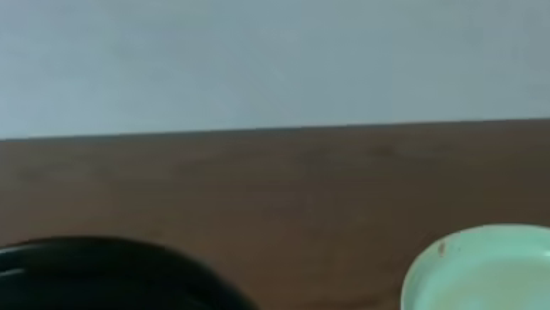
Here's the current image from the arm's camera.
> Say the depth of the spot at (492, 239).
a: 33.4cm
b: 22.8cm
a
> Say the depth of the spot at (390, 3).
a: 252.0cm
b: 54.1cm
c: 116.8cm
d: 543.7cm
b
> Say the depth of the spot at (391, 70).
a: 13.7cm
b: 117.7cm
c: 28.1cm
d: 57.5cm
d
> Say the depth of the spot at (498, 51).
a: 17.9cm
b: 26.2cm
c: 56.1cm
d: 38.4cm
c
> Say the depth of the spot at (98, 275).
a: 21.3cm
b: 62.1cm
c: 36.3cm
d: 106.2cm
c
